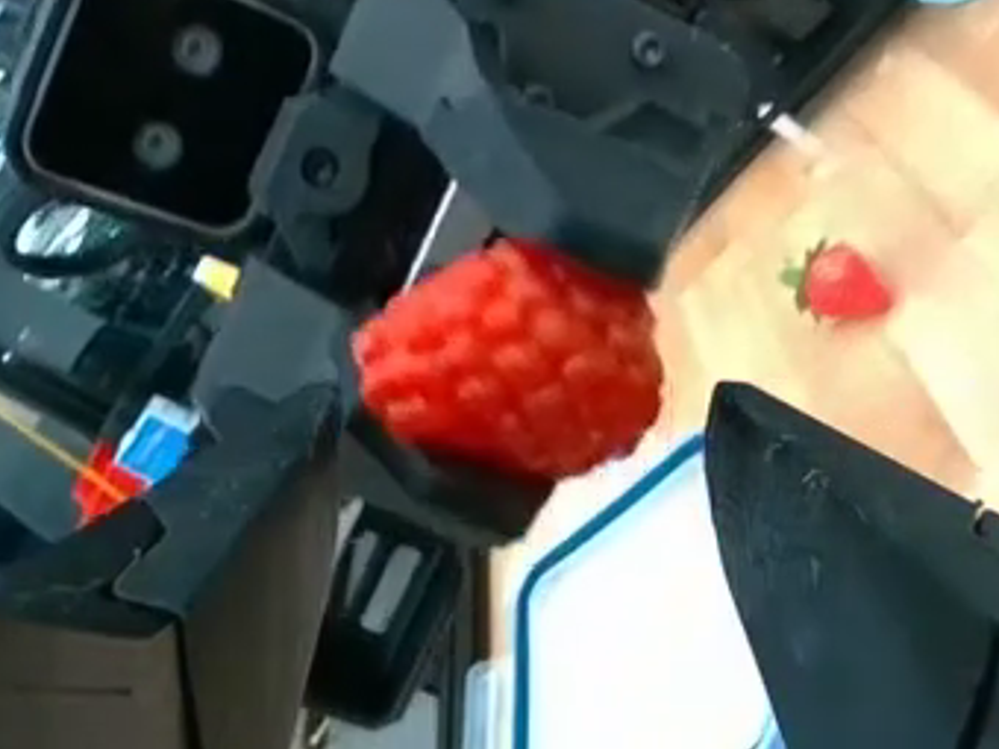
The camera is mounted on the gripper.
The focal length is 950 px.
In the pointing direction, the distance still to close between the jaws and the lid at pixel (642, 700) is 22.1 cm.
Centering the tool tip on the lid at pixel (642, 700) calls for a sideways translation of 7.4 cm to the right.
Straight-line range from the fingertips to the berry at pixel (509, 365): 2.9 cm.
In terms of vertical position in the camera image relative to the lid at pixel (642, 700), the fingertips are further up.
